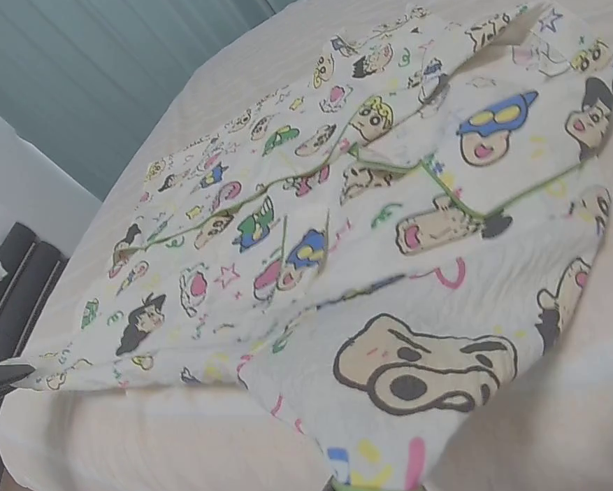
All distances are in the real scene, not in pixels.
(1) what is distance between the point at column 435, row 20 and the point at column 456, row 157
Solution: Straight line: 29.9 cm.
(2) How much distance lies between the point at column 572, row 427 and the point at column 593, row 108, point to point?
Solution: They're about 17.3 cm apart.
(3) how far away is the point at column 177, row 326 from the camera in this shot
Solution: Around 29.1 cm.
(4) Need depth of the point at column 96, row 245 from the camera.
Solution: Roughly 66.3 cm from the viewpoint.
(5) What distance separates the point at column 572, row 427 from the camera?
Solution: Its depth is about 10.7 cm.
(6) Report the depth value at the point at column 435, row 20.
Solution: The point at column 435, row 20 sits about 38.3 cm away.
